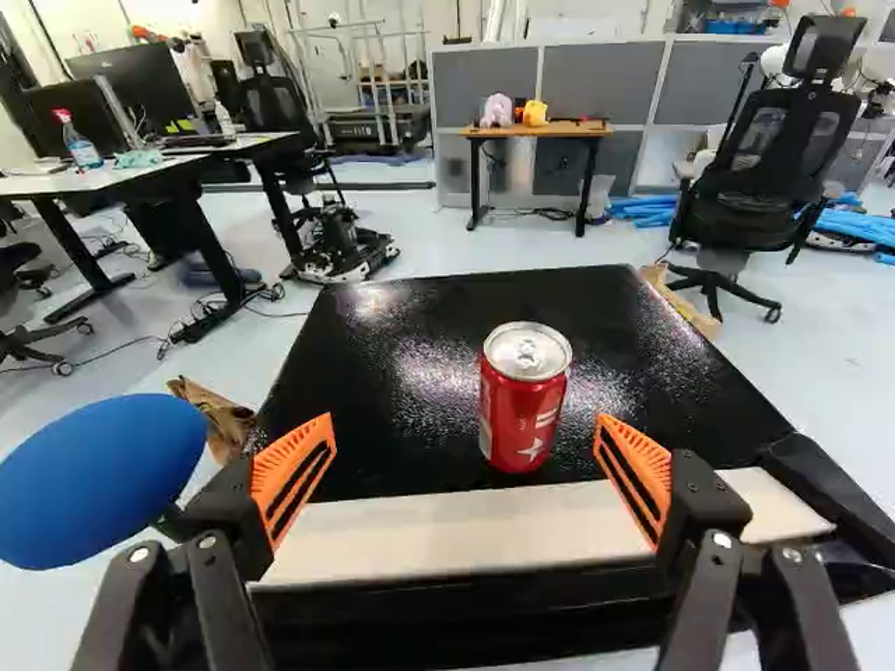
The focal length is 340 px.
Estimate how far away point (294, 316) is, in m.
1.904
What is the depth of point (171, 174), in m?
1.305
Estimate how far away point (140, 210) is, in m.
2.449
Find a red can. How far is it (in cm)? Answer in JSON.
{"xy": [526, 355], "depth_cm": 20.4}
